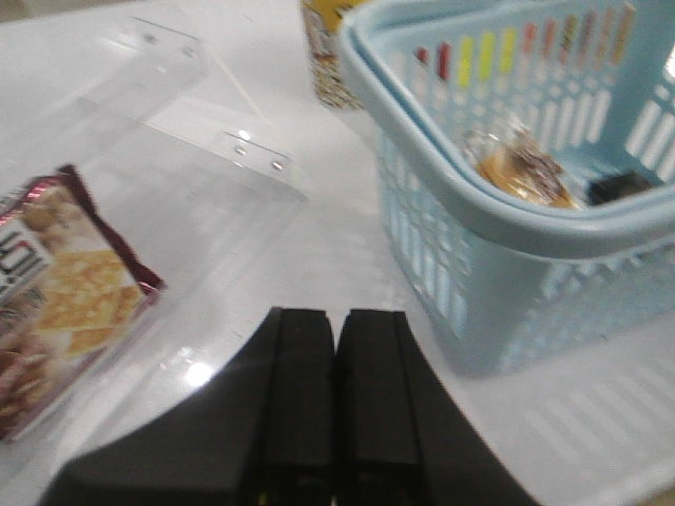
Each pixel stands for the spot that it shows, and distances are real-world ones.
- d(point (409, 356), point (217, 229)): 40 cm.
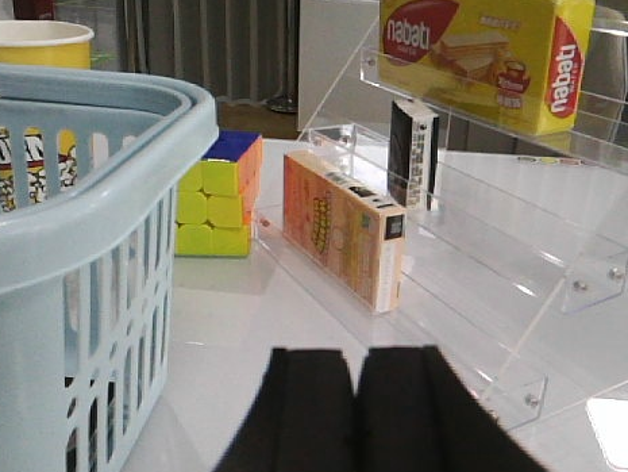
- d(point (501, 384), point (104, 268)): 28 cm.
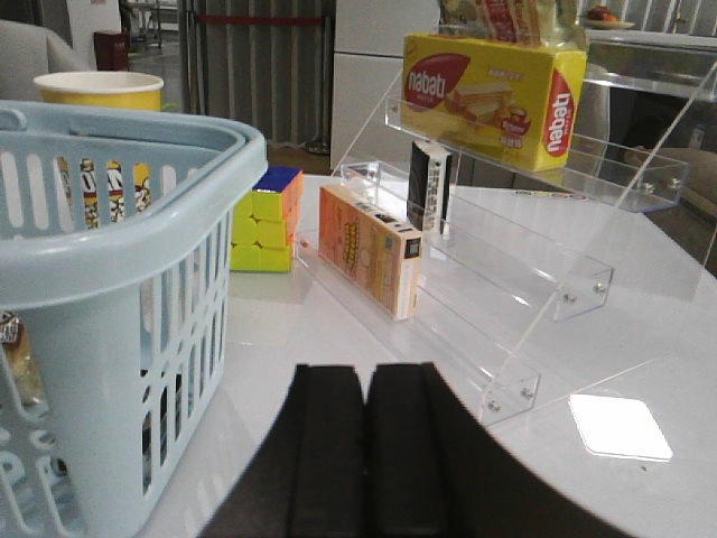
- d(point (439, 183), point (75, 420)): 35 cm.
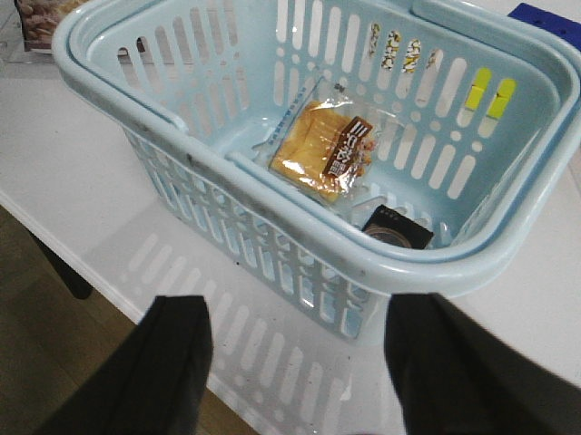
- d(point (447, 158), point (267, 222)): 24 cm.
